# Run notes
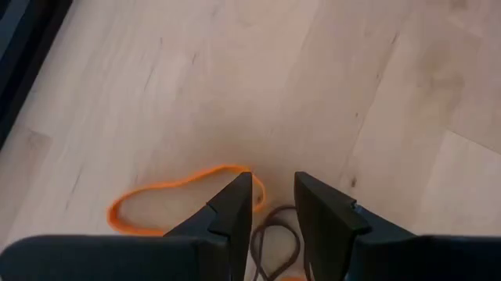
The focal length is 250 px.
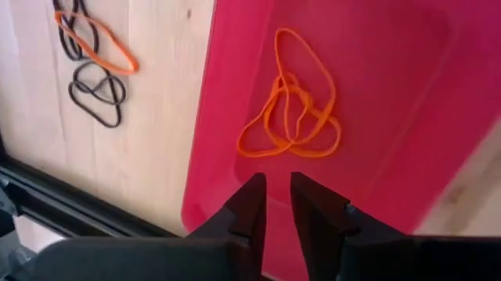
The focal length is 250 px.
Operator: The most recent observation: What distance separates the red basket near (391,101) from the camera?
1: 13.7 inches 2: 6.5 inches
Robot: 2
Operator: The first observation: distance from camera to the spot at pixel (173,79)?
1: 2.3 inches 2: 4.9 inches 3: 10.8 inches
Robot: 2
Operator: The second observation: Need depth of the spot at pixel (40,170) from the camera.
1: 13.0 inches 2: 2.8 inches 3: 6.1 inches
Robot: 1
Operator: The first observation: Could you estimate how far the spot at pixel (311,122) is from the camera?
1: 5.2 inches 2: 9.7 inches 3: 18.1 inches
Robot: 1
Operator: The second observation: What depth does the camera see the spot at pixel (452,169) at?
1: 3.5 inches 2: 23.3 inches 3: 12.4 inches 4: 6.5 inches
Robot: 4
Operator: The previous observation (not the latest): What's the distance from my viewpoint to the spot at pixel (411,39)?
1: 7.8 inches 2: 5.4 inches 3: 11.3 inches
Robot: 2
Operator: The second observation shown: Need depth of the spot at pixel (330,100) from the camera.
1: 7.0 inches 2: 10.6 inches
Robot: 1
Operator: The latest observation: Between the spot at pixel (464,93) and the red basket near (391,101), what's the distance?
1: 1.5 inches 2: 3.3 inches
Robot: 1
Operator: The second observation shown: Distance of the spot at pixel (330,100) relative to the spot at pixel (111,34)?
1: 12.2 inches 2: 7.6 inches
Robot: 2
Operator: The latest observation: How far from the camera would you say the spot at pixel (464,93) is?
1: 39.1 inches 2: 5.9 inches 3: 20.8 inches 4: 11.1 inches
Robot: 2
